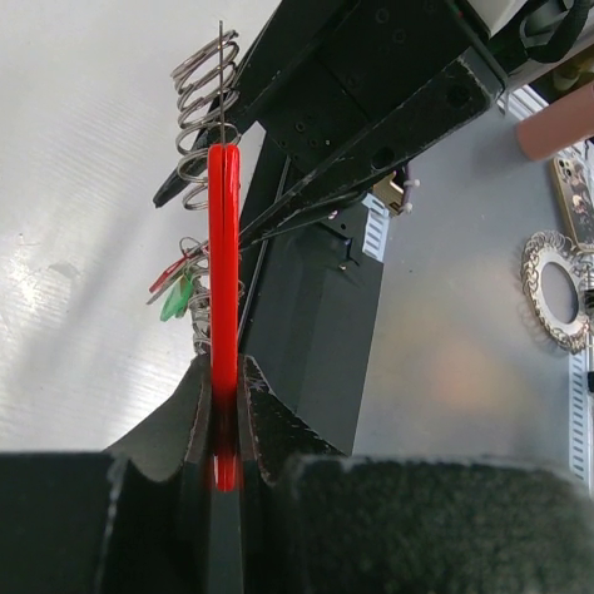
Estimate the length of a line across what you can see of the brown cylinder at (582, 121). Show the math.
True size ≈ 6.5 cm
Edges: (567, 94), (591, 137)
Apparent size = sqrt((591 - 567)^2 + (137 - 94)^2) = 49 px
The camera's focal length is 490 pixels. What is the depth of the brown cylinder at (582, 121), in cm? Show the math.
Distance from the camera = focal length * true size / apparent size = 490 * 6.5 / 49 = 65.0 cm
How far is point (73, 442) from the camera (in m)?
0.329
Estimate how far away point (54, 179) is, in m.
0.363
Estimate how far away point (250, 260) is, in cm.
43.4
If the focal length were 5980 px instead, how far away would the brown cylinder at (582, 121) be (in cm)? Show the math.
Distance from the camera = focal length * true size / apparent size = 5980 * 6.5 / 49 = 793.3 cm
